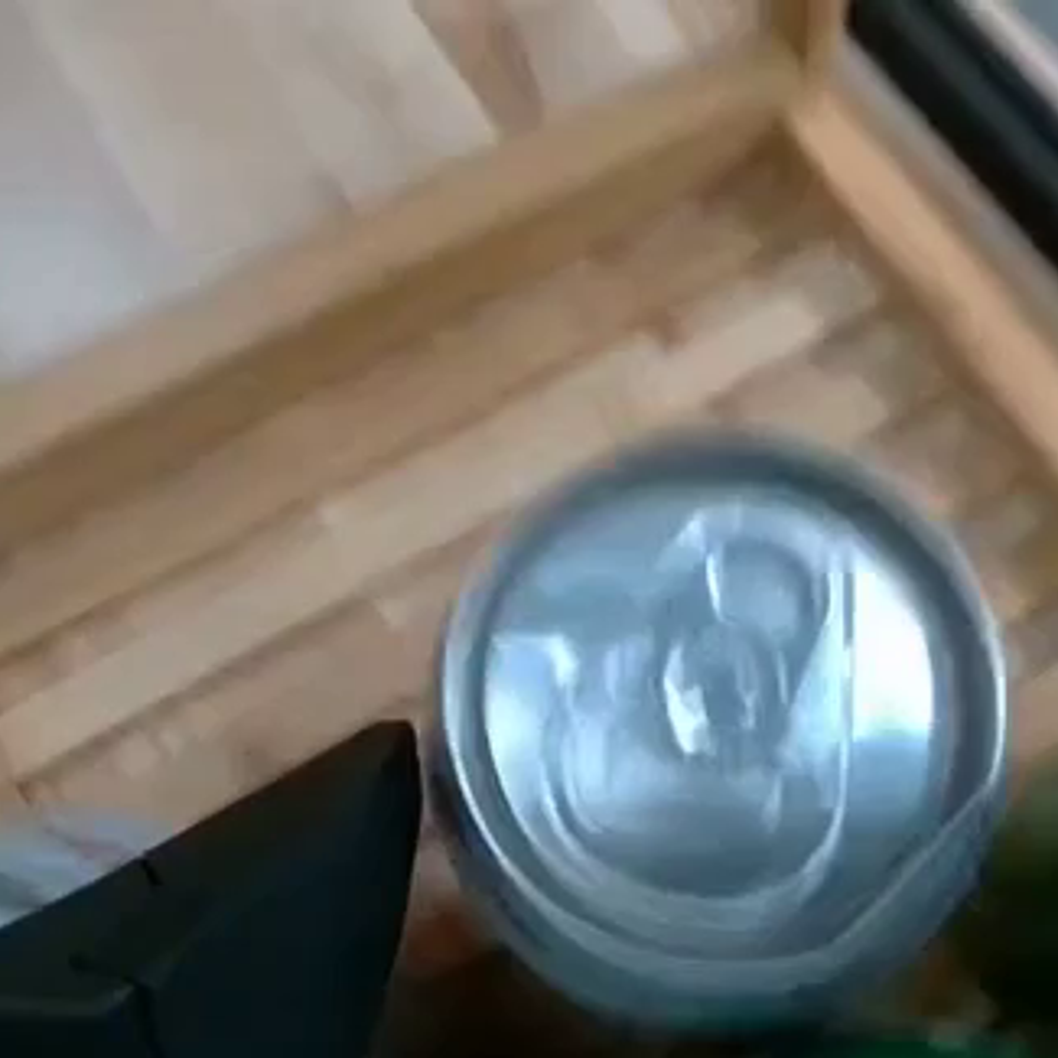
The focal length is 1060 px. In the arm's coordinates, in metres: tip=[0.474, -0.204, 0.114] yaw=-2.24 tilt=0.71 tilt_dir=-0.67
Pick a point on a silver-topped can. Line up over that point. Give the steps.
Silver-topped can: at (717, 734)
Going straight down, the gripper lands at: (789, 765)
Error right in the image ≈ -0.008 m
Error up in the image ≈ 0.002 m
Image right, in the arm's axes = (cos(yaw), sin(yaw)) = (cos(-2.24), sin(-2.24)) = (-0.620, -0.784)
Image up, in the arm's axes = (-sin(yaw), cos(yaw)) = (0.784, -0.620)
Move = error right · image right + error up · image up = -0.008 · (-0.620, -0.784) + 0.002 · (0.784, -0.620) = (0.007, 0.005) m
Goal = tip + move = (0.474, -0.204) + (0.007, 0.005) = (0.481, -0.199) m
Length of the move = √(0.007² + 0.005²) = 0.009 m
Lined up before the move (within 0.02 m)? 0.009 < 0.02, so yes
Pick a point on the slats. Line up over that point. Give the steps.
Slats: at (441, 424)
Going straight down, the gripper lands at: (789, 765)
Error right in the image ≈ -0.067 m
Error up in the image ≈ 0.096 m
Image right, in the arm's axes = (cos(yaw), sin(yaw)) = (cos(-2.24), sin(-2.24)) = (-0.620, -0.784)
Image up, in the arm's axes = (-sin(yaw), cos(yaw)) = (0.784, -0.620)
Move = error right · image right + error up · image up = -0.067 · (-0.620, -0.784) + 0.096 · (0.784, -0.620) = (0.117, -0.007) m
Goal = tip + move = (0.474, -0.204) + (0.117, -0.007) = (0.591, -0.211) m
Length of the move = √(0.117² + (-0.007)²) = 0.117 m
Lined up before the move (within 0.02 m)? 0.117 ≥ 0.02, so no
